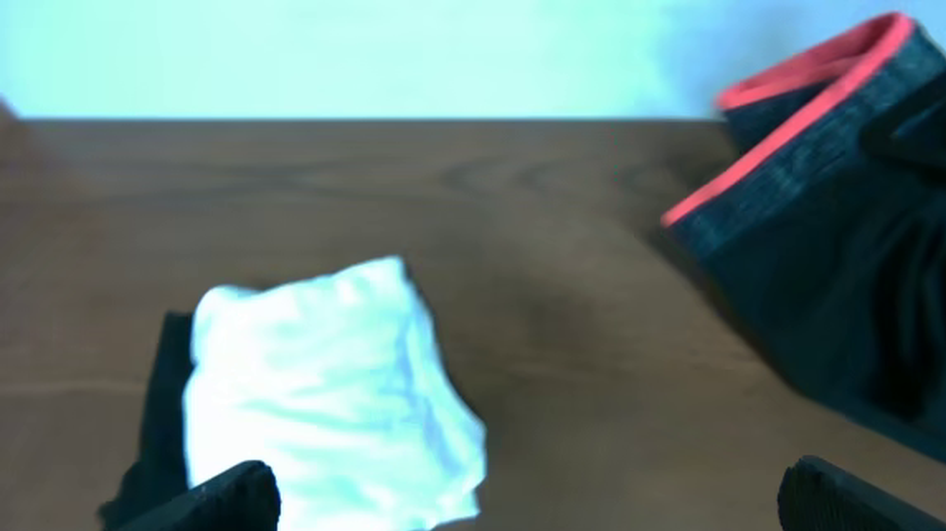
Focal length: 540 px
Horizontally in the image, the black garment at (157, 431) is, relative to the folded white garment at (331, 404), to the left.
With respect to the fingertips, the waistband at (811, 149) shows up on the right side of the frame.
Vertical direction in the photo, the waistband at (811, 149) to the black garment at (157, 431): down.
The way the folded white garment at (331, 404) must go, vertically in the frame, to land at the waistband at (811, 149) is up.
